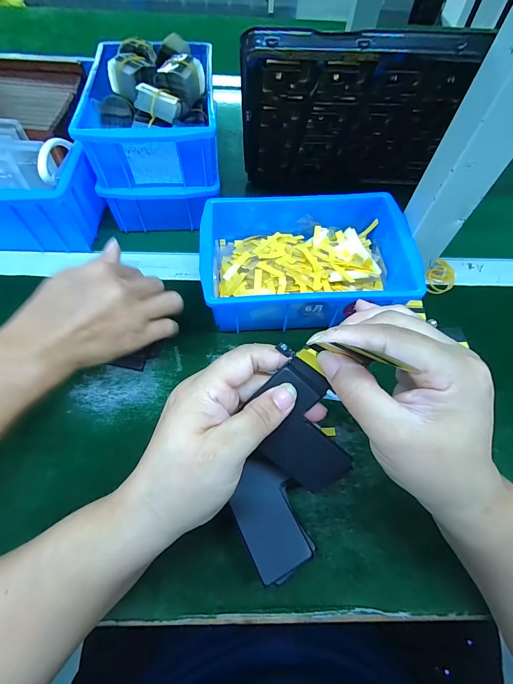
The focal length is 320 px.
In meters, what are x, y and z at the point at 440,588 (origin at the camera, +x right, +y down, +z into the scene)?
(0.132, 0.177, 0.231)

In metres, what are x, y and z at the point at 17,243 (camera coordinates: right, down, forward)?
(-0.272, -0.112, 0.367)

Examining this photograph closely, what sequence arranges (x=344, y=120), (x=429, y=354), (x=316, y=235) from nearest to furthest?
(x=429, y=354)
(x=344, y=120)
(x=316, y=235)

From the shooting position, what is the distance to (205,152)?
0.320m

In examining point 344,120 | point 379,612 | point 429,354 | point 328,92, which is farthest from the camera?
point 344,120

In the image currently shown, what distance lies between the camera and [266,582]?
201mm

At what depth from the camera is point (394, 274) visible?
0.327 meters

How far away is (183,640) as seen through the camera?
12.07 inches

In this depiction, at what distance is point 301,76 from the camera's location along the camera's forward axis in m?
0.259

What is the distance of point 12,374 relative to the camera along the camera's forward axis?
0.692 feet

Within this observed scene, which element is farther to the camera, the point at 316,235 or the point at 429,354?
the point at 316,235

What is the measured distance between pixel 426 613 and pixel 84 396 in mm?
317

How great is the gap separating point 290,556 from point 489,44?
366 millimetres

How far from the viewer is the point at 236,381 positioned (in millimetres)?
180

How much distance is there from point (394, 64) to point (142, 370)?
0.323 meters

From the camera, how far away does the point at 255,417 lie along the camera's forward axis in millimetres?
172

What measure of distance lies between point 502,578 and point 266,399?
161mm

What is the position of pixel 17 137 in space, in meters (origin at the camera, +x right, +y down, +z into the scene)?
(-0.271, -0.232, 0.366)

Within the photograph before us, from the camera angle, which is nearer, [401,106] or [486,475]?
[486,475]

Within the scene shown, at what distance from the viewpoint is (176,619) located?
0.219 m

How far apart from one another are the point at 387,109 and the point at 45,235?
1.209 feet

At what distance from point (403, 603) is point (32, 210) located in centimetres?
46.5
